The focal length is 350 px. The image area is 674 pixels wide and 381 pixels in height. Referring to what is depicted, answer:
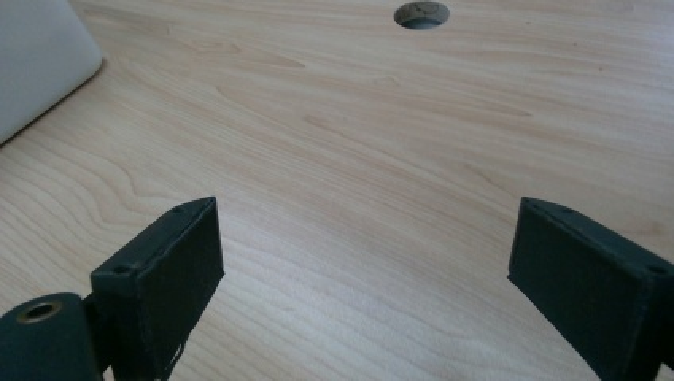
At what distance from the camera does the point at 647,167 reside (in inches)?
7.64

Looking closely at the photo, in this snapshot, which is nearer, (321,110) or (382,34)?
(321,110)

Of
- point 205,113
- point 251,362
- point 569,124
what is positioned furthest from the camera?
point 205,113

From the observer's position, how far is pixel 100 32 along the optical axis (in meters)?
0.378

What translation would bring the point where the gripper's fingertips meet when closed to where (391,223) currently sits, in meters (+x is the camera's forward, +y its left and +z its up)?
(0.083, -0.023, -0.012)

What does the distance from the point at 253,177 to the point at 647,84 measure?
270 millimetres

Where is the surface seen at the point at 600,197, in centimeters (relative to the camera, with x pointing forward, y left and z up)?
(18.7, -14.4, -0.4)

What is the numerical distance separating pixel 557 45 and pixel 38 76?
41.7 cm

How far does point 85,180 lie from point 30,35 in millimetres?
128

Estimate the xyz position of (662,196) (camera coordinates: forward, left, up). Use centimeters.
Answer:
(18.3, -17.4, -0.3)

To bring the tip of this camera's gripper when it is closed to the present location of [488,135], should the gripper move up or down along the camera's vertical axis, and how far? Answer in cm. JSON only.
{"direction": "up", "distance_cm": 4.2}

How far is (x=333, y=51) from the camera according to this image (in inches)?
11.74

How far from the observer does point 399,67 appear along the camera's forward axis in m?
0.274

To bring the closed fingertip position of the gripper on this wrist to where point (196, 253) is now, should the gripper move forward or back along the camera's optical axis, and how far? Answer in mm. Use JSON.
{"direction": "back", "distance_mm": 33}

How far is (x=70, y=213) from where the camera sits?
0.762 ft

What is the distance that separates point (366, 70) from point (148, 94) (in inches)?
7.43

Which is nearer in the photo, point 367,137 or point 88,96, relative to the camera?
point 367,137

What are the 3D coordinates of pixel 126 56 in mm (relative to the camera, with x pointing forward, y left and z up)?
(340, 208, 133)

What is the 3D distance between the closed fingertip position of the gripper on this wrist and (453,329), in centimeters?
8.8

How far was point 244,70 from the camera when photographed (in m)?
0.300

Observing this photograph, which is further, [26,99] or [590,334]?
[26,99]

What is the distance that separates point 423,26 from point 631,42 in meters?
0.156

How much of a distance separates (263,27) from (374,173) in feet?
0.704

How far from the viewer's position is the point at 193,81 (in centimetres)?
30.1

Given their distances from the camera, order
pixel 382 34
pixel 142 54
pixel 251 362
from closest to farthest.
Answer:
pixel 251 362 → pixel 382 34 → pixel 142 54

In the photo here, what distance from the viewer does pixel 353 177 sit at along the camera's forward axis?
21.8 cm

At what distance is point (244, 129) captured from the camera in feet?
0.843
